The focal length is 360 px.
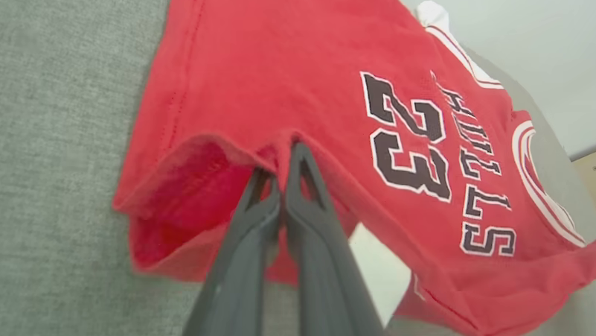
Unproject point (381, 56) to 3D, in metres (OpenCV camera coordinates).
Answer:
(0.072, -0.097, 0.308)

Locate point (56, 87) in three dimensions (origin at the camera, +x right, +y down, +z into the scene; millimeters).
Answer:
(-97, -32, 136)

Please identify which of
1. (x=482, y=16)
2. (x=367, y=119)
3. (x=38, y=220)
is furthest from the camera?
(x=482, y=16)

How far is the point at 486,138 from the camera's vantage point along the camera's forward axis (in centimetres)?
35.4

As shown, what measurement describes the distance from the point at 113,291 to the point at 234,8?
175mm

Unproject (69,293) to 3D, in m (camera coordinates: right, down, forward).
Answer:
(-0.078, 0.043, 0.119)

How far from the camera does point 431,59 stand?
1.156 ft

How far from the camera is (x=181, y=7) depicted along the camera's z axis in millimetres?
191

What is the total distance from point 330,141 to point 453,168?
13.2 centimetres

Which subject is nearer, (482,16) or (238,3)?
(238,3)

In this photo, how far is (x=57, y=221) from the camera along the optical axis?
122 millimetres

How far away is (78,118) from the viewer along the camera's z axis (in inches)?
5.39

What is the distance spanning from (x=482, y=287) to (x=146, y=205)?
8.60 inches

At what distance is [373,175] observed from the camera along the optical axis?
0.23m

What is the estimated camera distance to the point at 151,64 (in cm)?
16.6

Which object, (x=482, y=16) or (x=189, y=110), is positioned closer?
(x=189, y=110)

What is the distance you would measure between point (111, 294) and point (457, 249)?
0.729 ft

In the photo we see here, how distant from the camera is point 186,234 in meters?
0.14

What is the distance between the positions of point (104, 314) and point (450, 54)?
1.307ft

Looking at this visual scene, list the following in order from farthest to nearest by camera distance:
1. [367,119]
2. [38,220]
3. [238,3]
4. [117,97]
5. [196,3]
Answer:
[367,119] > [238,3] > [196,3] > [117,97] > [38,220]

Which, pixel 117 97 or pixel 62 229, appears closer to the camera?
pixel 62 229

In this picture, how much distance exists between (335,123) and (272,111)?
1.91 inches

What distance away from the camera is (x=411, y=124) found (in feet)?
0.94
